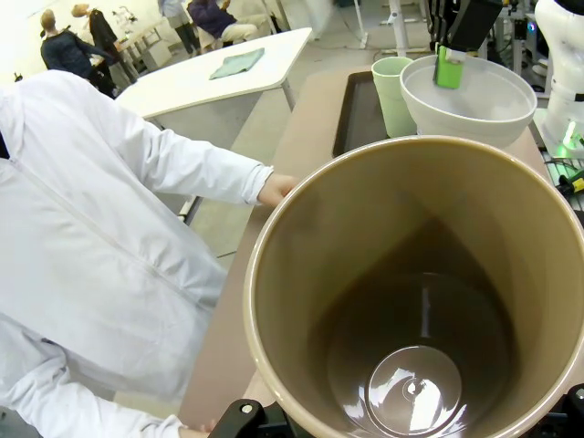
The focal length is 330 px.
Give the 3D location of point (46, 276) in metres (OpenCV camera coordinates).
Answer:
(-0.292, 0.062, 0.313)

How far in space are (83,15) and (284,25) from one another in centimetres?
290.4

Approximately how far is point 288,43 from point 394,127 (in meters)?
0.951

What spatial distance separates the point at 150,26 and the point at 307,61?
3352 millimetres

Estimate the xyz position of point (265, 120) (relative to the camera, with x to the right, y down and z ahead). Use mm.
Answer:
(-223, -895, 2767)

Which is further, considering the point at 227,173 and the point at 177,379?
the point at 227,173

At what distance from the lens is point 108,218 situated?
40.2cm

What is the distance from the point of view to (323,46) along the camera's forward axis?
11.514 ft

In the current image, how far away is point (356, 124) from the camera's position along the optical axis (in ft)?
2.359

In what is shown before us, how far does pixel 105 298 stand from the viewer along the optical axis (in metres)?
0.374

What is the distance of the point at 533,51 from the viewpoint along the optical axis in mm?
2001

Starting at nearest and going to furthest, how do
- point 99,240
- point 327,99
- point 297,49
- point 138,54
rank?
point 99,240
point 327,99
point 297,49
point 138,54

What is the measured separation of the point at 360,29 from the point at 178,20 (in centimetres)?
278.6

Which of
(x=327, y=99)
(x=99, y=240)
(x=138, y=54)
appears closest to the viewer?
(x=99, y=240)

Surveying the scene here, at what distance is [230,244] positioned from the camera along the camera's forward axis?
74.65 inches

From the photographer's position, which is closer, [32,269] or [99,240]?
[32,269]

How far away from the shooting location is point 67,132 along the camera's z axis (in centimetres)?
36.5

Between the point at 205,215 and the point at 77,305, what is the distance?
1.810 m

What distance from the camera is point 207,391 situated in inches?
17.00

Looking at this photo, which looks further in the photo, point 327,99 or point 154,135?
point 327,99

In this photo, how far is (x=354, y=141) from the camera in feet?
2.240

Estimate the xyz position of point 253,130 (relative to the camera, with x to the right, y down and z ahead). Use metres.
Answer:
(-0.327, -0.792, 2.720)

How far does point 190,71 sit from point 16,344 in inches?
59.96
